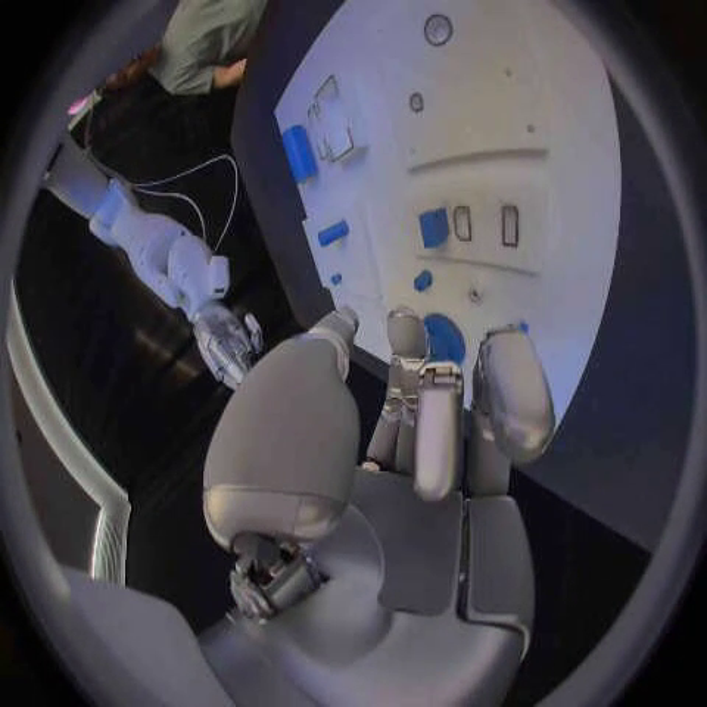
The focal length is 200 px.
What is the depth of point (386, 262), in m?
0.224
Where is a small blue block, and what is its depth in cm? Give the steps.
Pixel: (435, 227)
Endpoints: (432, 212), (436, 248)
Span in the image = √((436 − 432)² + (248 − 212)²) = 36 px
Physical span ≈ 2.3 cm
Distance from the camera = focal length × physical span ÷ span in the image = 200 × 2.3 ÷ 36 = 12.8 cm
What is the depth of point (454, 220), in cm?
13.6
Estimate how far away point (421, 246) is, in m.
0.176
